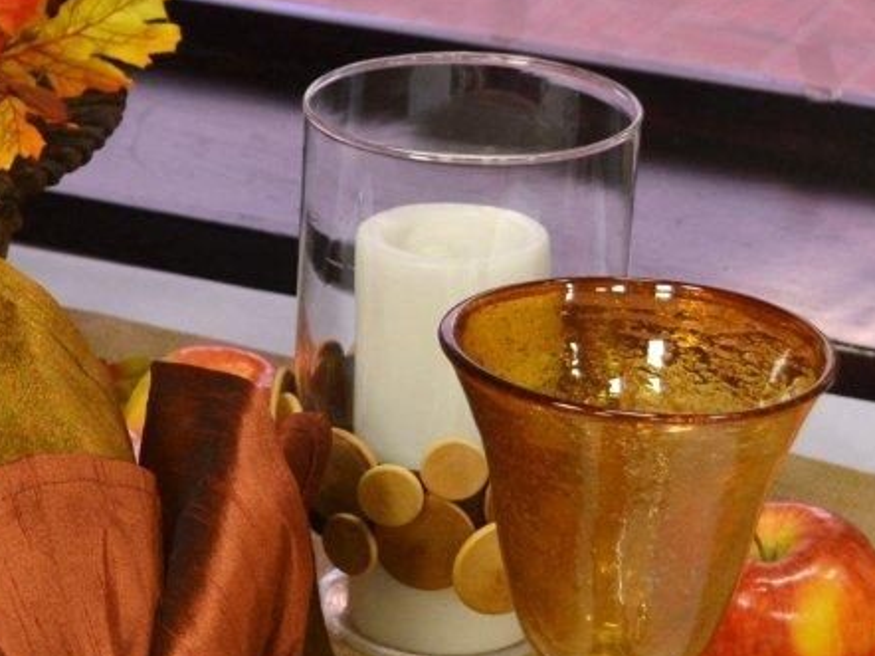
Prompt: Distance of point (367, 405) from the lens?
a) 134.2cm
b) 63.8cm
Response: a

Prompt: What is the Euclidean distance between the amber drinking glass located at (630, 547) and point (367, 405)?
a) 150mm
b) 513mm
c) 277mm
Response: c

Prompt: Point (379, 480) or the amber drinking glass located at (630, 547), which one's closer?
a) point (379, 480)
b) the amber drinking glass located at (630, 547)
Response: b

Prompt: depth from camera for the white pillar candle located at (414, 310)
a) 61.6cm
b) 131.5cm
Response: b

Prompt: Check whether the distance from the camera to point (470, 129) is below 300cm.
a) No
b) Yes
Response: b

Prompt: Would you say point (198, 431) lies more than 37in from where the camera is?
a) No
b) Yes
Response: b

